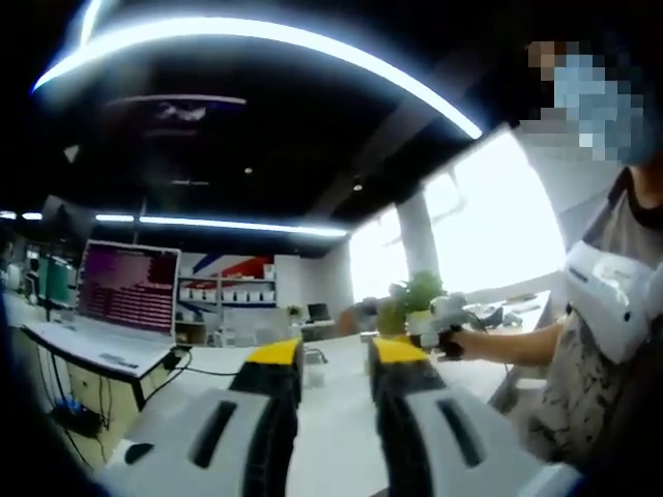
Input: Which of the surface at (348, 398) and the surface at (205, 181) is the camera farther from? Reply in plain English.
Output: When the surface at (348, 398) and the surface at (205, 181) are compared by camera distance, the farther is the surface at (205, 181).
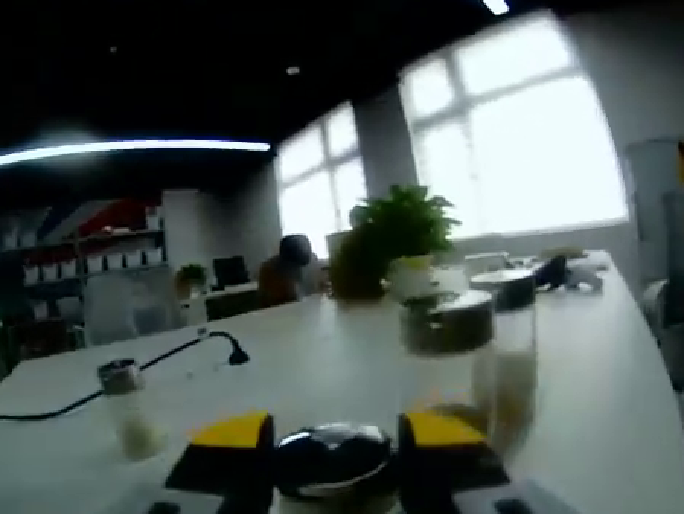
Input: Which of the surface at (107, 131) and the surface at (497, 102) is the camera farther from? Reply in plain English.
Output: When the surface at (107, 131) and the surface at (497, 102) are compared by camera distance, the farther is the surface at (107, 131).
